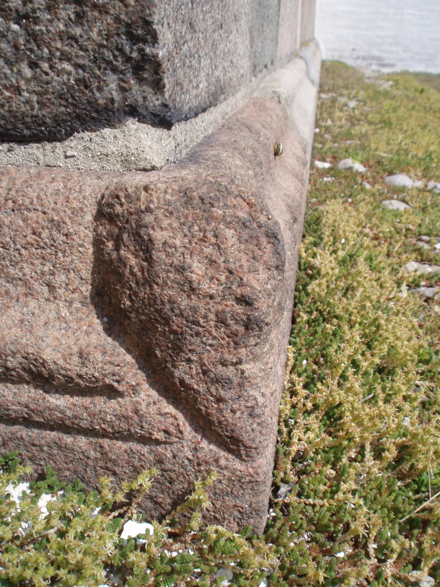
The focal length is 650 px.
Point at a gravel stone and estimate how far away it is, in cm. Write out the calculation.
Pixel: (402, 181)
Opposite edges: (385, 178), (423, 184)
Span in the image = sqrt((423 - 385)**2 + (184 - 178)**2) = 38 px
Actual span ~ 7.0 cm
Depth = focal length * actual span / span in the image = 650 * 7.0 / 38 = 119.7 cm
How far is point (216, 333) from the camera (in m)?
0.590
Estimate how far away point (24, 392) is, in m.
0.625
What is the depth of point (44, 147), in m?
0.633
